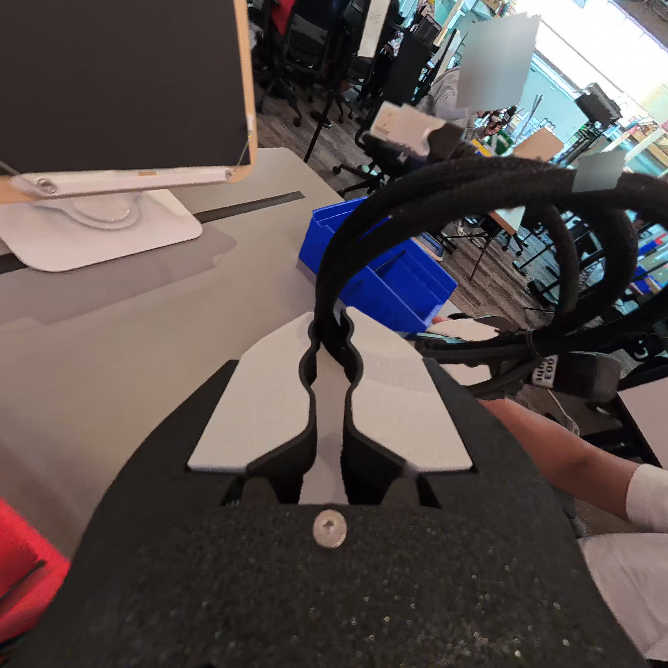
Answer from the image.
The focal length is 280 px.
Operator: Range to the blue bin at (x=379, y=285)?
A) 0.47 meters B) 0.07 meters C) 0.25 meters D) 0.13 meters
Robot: A) 0.47 meters
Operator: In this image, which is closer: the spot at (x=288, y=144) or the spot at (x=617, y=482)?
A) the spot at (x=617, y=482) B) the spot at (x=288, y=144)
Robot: A) the spot at (x=617, y=482)
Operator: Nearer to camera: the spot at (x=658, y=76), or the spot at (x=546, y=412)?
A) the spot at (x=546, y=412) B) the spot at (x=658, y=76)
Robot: A) the spot at (x=546, y=412)
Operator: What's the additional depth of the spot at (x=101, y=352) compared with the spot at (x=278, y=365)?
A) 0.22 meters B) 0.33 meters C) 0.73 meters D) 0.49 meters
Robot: A) 0.22 meters
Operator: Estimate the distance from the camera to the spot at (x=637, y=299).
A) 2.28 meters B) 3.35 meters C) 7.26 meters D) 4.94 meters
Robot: A) 2.28 meters
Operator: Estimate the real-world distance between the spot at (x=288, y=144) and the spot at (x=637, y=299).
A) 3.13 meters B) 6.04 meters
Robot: A) 3.13 meters
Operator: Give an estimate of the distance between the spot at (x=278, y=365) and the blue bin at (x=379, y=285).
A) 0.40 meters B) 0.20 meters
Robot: A) 0.40 meters
